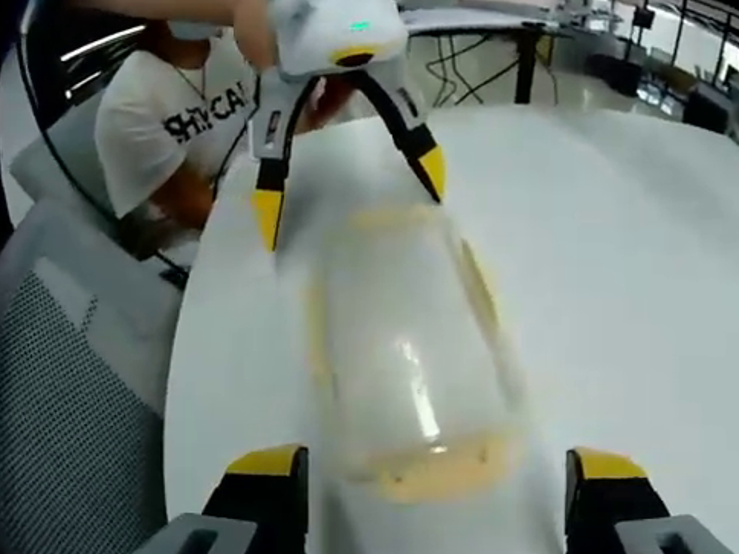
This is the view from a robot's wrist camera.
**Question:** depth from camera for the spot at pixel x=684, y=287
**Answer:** approx. 17.0 cm

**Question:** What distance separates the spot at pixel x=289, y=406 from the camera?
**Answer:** approx. 17.5 cm

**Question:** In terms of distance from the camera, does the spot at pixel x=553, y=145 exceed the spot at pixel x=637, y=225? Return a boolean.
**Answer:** true

